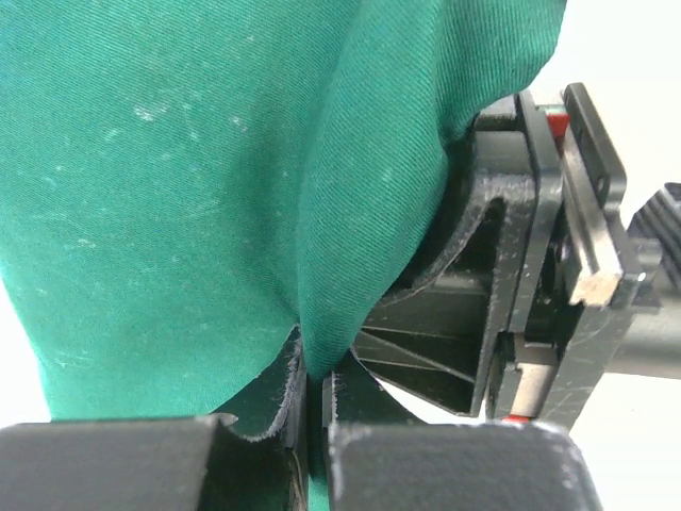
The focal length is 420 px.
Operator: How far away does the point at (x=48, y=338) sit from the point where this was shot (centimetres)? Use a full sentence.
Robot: Relative to the camera, the point at (x=48, y=338) sits at a depth of 16.9 centimetres.
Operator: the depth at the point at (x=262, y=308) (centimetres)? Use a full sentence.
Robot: In this image, the depth of the point at (x=262, y=308) is roughly 15.4 centimetres.
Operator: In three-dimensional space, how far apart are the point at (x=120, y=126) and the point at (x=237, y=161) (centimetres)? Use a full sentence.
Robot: Between the point at (x=120, y=126) and the point at (x=237, y=161), the distance is 3.6 centimetres.
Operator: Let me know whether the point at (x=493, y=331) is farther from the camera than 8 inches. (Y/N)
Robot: N
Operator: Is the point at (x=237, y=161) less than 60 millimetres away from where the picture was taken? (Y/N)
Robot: N
